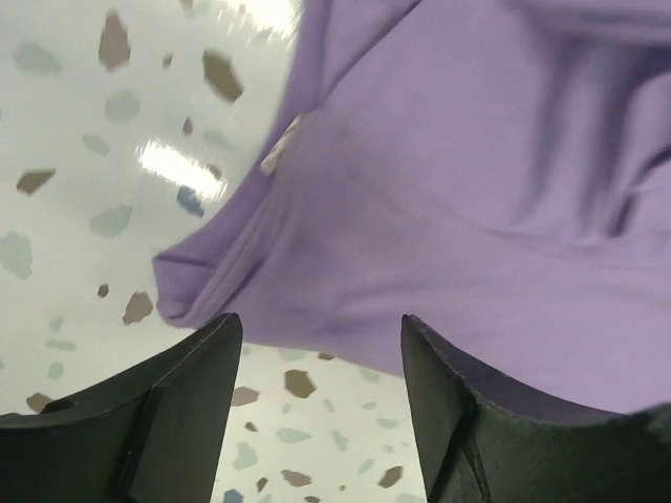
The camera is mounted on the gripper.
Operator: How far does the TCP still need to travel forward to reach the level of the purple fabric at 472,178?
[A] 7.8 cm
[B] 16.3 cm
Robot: [A] 7.8 cm
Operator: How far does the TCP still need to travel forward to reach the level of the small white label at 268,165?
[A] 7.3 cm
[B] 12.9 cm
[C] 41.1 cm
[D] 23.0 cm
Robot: [A] 7.3 cm
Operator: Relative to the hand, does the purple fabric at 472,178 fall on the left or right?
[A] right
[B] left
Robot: [A] right
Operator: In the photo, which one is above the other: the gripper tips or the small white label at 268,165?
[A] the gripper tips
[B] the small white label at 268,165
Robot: [B] the small white label at 268,165
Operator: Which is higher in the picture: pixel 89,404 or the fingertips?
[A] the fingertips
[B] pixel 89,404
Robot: [A] the fingertips
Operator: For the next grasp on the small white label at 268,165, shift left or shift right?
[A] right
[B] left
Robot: [B] left
